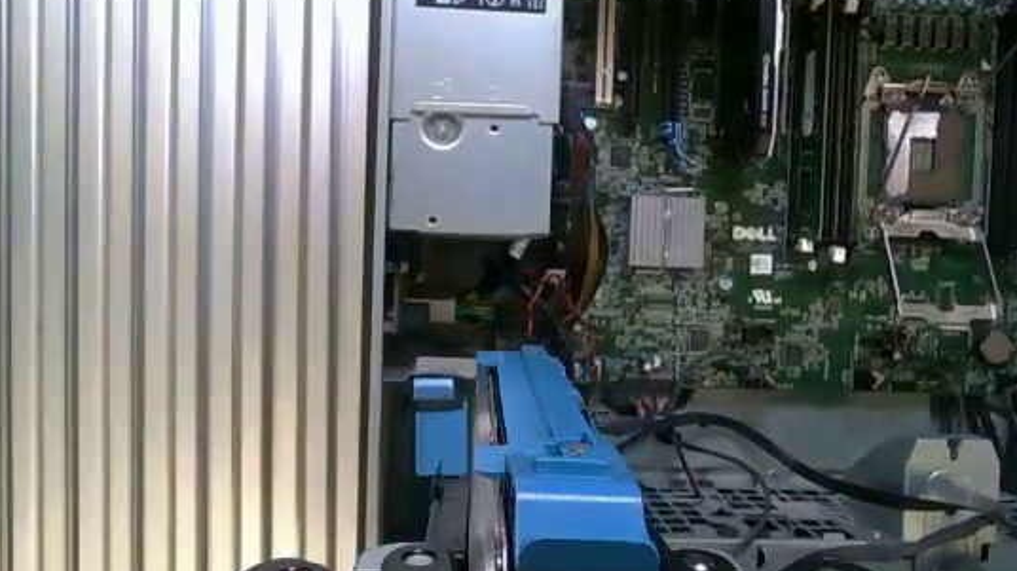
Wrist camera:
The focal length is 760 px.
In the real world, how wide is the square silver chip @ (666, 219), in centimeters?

4.3 cm

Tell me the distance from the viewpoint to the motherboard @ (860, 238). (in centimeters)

45.2 cm

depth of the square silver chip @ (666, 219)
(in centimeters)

44.2 cm

